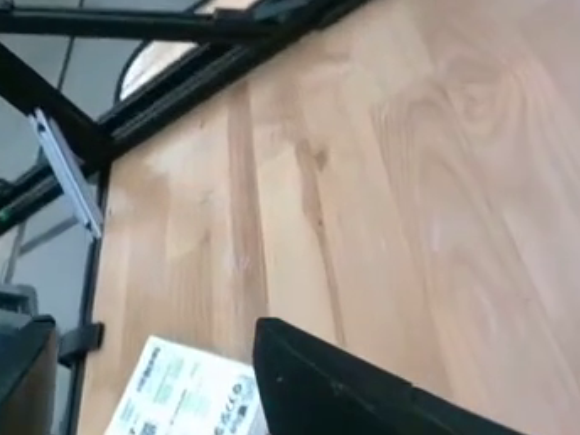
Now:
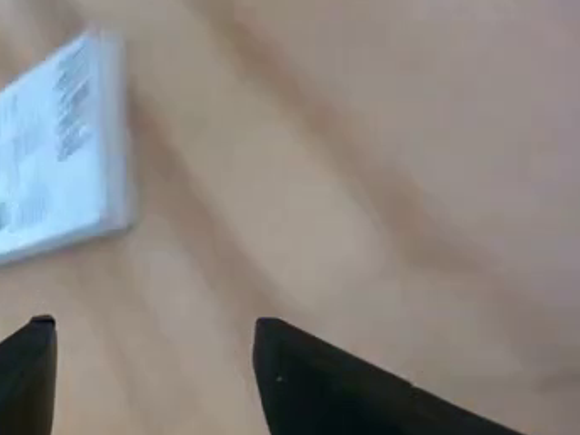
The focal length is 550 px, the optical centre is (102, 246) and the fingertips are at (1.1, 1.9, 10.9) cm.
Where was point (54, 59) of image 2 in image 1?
[239, 368]
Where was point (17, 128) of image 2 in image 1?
[192, 387]
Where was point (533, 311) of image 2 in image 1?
out of view
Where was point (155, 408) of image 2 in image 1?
out of view
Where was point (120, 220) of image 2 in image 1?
out of view
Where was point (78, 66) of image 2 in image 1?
[249, 389]
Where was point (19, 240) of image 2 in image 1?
out of view
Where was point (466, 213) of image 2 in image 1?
out of view
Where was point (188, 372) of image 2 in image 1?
out of view
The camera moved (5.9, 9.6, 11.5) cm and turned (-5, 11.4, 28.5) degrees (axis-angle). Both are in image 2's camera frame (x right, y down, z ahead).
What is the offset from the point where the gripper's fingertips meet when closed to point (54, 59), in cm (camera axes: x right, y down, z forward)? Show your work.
In image 1: (239, 368)
Lens distortion: small
With the camera's turn undone = (239, 368) rotated by (5, -11.4, -28.5) degrees = (158, 267)
Parallax in y = 267 - 59 = 208 px
Pixels from centre = 267 - 246 = 21 px
Depth = (focal length × move down - pixels from centre × move ahead) / parallax = (550 × 9.6 - 21 × 11.5) / 208 = (5280 - 241.5) / 208 = 5038.5 / 208 = 24.2 cm
Right of the camera = (x - centre x) × depth / focal length = (54 - 102) × 24.2 / 550 = -2.1 cm
Down from the camera = (y - centre y) × depth / focal length = (59 - 246) × 24.2 / 550 = -8.2 cm
Offset = (right, down, depth) - fingertips = (-2.1, -8.2, 24.2) - (1.1, 1.9, 10.9) = (-3.2, -10.1, 13.3) cm
Would the fingertips close on that exact spot? no
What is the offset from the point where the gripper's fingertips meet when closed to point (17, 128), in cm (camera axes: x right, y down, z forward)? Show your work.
In image 1: (192, 387)
Lens distortion: small
With the camera's turn undone = (192, 387) rotated by (5, -11.4, -28.5) degrees = (128, 305)
Parallax in y = 305 - 128 = 177 px
Pixels from centre = 305 - 246 = 59 px
Depth = (focal length × move down - pixels from centre × move ahead) / parallax = (550 × 9.6 - 59 × 11.5) / 177 = (5280 - 678.5) / 177 = 4601.5 / 177 = 26.0 cm
Right of the camera = (x - centre x) × depth / focal length = (17 - 102) × 26.0 / 550 = -4.0 cm
Down from the camera = (y - centre y) × depth / focal length = (128 - 246) × 26.0 / 550 = -5.6 cm
Offset = (right, down, depth) - fingertips = (-4.0, -5.6, 26.0) - (1.1, 1.9, 10.9) = (-5.1, -7.5, 15.1) cm
Would the fingertips close on that exact spot? no
